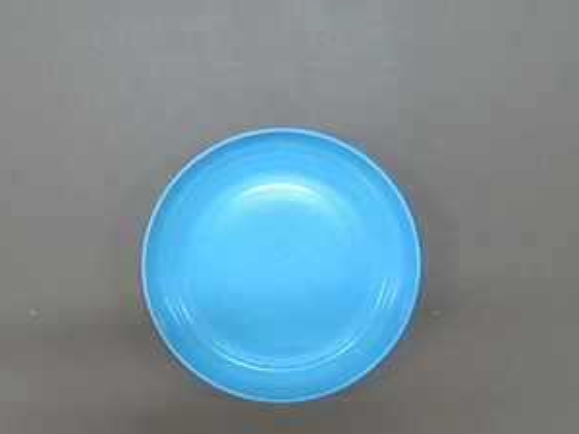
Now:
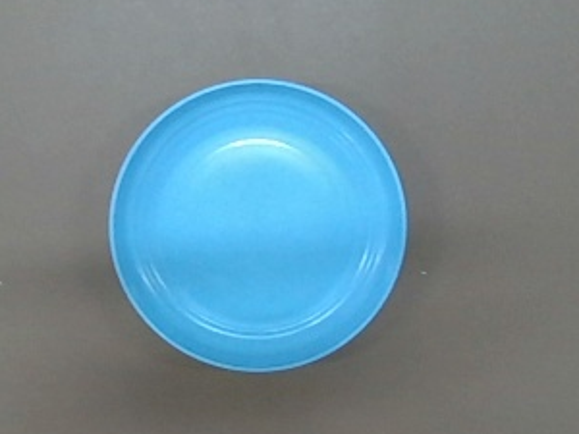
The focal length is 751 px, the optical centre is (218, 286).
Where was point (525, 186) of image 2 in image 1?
[532, 231]
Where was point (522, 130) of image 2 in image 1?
[528, 179]
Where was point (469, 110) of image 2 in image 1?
[480, 161]
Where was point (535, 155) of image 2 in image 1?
[541, 203]
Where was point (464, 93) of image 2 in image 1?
[474, 145]
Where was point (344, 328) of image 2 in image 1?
[361, 363]
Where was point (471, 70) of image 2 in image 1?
[481, 124]
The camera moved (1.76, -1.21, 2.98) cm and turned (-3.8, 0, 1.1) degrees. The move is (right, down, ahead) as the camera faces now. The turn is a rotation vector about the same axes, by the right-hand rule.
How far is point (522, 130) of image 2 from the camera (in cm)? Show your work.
Match in image 1: (528, 179)
Lens distortion: small
With the camera's turn undone = (528, 179) rotated by (3.8, 0, -1.1) degrees = (529, 122)
Shift in y = 122 - 130 = -8 px, too small to triangulate
Estimated depth ≈ 50.0 cm
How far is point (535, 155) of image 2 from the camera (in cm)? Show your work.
Match in image 1: (541, 203)
Lens distortion: small
With the camera's turn undone = (541, 203) rotated by (3.8, 0, -1.1) degrees = (542, 146)
Shift in y = 146 - 155 = -9 px, too small to triangulate
Estimated depth ≈ 50.3 cm
